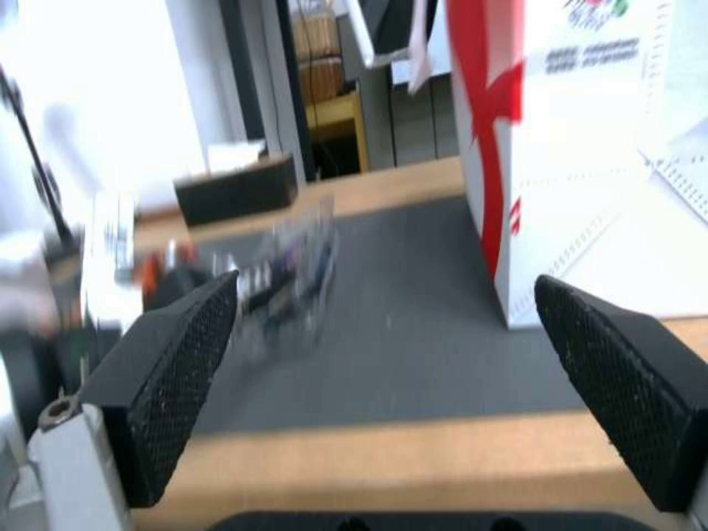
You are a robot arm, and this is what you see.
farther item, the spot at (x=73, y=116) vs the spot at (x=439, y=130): the spot at (x=439, y=130)
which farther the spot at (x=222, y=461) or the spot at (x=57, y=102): the spot at (x=57, y=102)
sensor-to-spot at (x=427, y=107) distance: 260.5 cm
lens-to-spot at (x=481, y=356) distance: 29.0 cm
